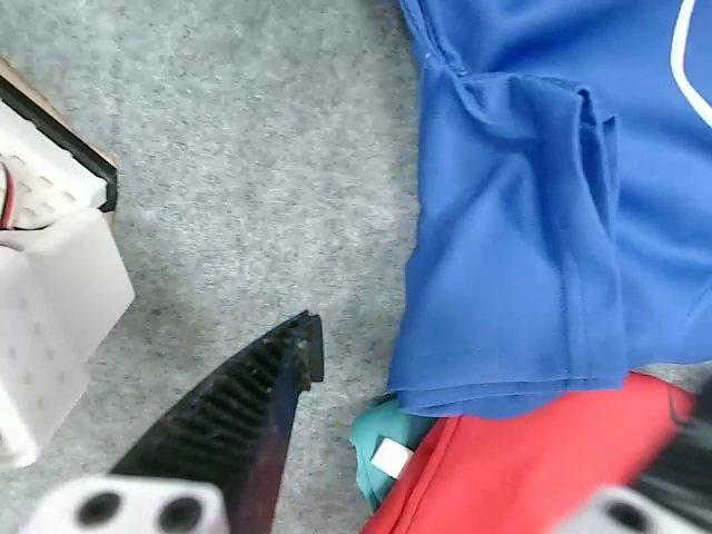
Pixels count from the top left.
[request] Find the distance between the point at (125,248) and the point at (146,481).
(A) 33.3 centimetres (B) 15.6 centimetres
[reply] (B)
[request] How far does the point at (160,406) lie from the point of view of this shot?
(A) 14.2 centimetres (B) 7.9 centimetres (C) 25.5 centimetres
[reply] (C)
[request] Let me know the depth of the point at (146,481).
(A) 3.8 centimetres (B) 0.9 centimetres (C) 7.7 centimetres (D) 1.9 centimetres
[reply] (C)
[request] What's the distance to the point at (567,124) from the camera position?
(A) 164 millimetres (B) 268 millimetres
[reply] (A)
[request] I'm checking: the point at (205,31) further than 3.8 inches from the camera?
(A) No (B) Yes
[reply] (B)
